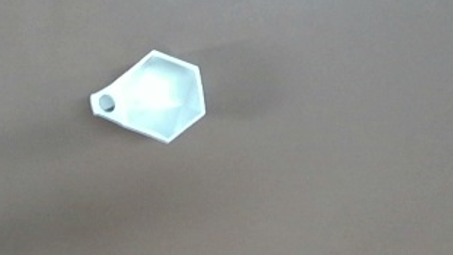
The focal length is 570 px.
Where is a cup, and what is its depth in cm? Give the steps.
Location: (153, 98)
Endpoints: (120, 126), (199, 68)
Size in the image = sqrt((199 - 120)**2 + (126 - 68)**2) = 98 px
True size ~ 10.8 cm
Depth = focal length * true size / size in the image = 570 * 10.8 / 98 = 62.8 cm
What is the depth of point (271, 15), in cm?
62.3
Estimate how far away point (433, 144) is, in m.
0.64
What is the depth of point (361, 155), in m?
0.65
